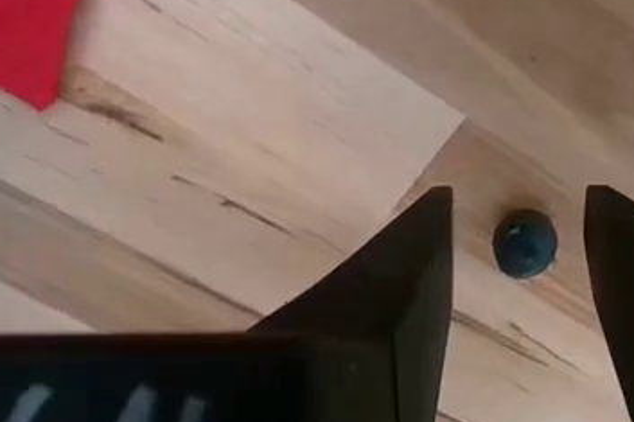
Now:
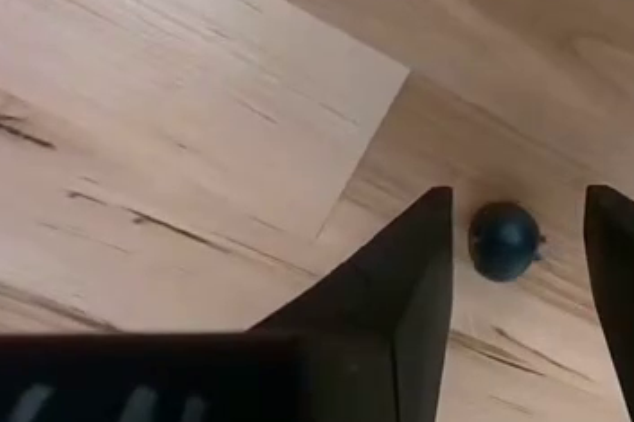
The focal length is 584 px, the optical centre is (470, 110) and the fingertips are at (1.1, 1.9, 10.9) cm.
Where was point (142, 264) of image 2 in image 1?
[225, 237]
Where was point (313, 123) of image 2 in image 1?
[378, 147]
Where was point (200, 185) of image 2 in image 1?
[278, 183]
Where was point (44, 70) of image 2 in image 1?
[161, 80]
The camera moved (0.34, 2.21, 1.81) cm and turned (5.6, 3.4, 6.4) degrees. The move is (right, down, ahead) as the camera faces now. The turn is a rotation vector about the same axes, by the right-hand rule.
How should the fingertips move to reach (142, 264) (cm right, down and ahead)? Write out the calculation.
In image 1: (225, 237)
Lens distortion: small
With the camera's turn undone = (225, 237) rotated by (-5.6, -3.4, -6.4) degrees = (195, 333)
Disparity in y = 333 − 264 = 69 px
Pixels from centre = 333 − 110 = 223 px
Depth = (focal length × move down − pixels from centre × move ahead) / disparity = (584 × 2.21 − 223 × 1.81) / 69 = (1290.64 − 403.63) / 69 = 887.01 / 69 = 12.9 cm
Right of the camera = (x − centre x) × depth / focal length = (142 − 470) × 12.9 / 584 = -7.2 cm
Down from the camera = (y − centre y) × depth / focal length = (264 − 110) × 12.9 / 584 = 3.4 cm
From the fingertips = (right, down, depth) − fingertips = (-7.2, 3.4, 12.9) − (1.1, 1.9, 10.9) = (-8.3, 1.5, 2.0) cm
Between the fingers? no
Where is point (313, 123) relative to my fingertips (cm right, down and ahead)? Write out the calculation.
In image 1: (378, 147)
Lens distortion: small
With the camera's turn undone = (378, 147) rotated by (-5.6, -3.4, -6.4) degrees = (349, 218)
Disparity in y = 218 − 123 = 95 px
Pixels from centre = 218 − 110 = 108 px
Depth = (focal length × move down − pixels from centre × move ahead) / disparity = (584 × 2.21 − 108 × 1.81) / 95 = (1290.64 − 195.48) / 95 = 1095.16 / 95 = 11.5 cm
Right of the camera = (x − centre x) × depth / focal length = (313 − 470) × 11.5 / 584 = -3.1 cm
Down from the camera = (y − centre y) × depth / focal length = (123 − 110) × 11.5 / 584 = 0.3 cm
From the fingertips = (right, down, depth) − fingertips = (-3.1, 0.3, 11.5) − (1.1, 1.9, 10.9) = (-4.2, -1.6, 0.6) cm
Between the fingers? maybe
